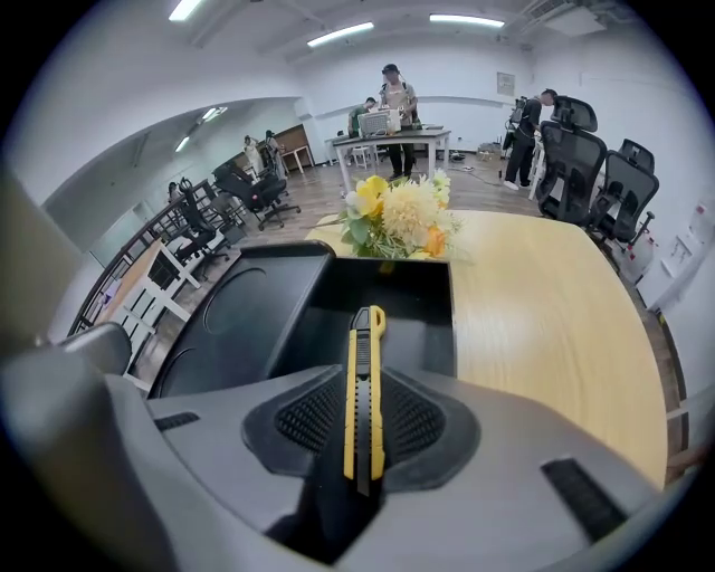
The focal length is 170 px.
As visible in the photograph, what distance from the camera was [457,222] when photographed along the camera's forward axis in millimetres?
192

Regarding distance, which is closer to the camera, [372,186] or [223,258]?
[372,186]

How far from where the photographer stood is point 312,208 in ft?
7.075

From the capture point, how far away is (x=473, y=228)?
221 millimetres

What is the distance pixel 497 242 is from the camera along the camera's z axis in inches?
7.73

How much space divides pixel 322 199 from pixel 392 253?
2.531 m

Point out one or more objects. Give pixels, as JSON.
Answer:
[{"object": "yellow-and-black utility knife", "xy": [362, 385]}, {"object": "light wooden table", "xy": [536, 325]}, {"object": "open black box", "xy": [384, 307]}]

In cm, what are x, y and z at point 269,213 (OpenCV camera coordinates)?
(-129.6, -99.4, 212.7)

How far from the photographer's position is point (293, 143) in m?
3.874

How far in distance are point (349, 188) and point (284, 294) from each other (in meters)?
2.197

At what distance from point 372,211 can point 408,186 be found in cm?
4.3

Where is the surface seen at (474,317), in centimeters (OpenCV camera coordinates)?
(10.6, 3.2, 14.1)

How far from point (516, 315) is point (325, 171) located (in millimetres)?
4498

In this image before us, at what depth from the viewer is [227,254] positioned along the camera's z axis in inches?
65.97

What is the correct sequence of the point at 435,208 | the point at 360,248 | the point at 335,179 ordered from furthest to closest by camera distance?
the point at 335,179 → the point at 360,248 → the point at 435,208

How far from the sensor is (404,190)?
14.4 centimetres

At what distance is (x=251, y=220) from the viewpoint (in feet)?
7.857

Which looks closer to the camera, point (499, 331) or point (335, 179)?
point (499, 331)
